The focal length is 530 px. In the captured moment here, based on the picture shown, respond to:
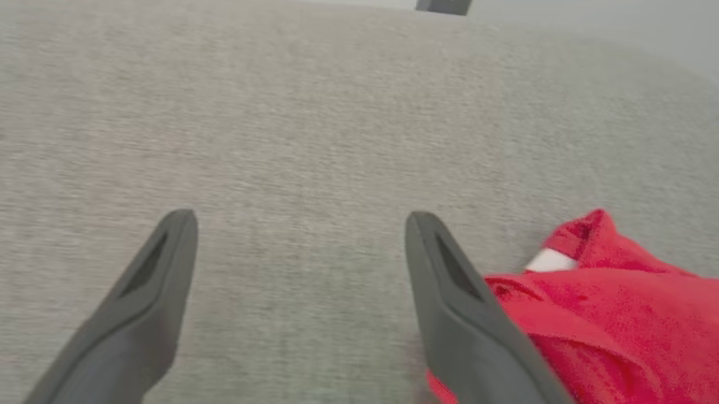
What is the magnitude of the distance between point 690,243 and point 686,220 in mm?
13

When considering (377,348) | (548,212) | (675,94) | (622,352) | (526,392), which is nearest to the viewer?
(526,392)

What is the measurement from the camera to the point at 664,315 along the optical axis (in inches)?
6.09

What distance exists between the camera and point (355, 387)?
17.2cm

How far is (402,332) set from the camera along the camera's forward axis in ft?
0.610

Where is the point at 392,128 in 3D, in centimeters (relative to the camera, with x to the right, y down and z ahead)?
(1.5, -3.4, 24.5)

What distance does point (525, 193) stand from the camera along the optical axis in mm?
239

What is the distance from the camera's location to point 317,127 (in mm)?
233

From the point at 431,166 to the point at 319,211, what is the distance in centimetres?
5.8

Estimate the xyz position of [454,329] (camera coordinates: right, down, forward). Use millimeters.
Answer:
(14, 19, 85)

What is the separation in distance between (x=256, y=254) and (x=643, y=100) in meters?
0.239

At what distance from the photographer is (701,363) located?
0.148 meters

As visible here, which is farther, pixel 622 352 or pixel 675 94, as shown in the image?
pixel 675 94

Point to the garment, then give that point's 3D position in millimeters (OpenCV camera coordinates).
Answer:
(692, 370), at (83, 42, 148)

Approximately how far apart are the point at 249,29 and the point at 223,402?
19.0 centimetres

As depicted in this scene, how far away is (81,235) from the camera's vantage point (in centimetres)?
17.5

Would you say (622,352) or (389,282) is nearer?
(622,352)

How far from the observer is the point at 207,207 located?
7.62 inches
